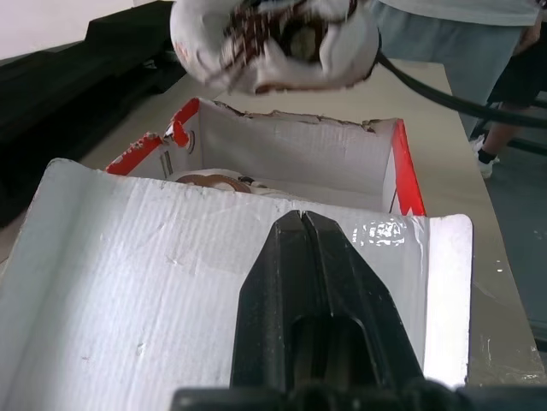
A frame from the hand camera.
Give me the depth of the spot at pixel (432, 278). I'd estimate 13 centimeters.
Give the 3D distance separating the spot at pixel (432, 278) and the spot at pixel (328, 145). About 17 centimeters apart.
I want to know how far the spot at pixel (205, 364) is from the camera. About 12 centimeters.
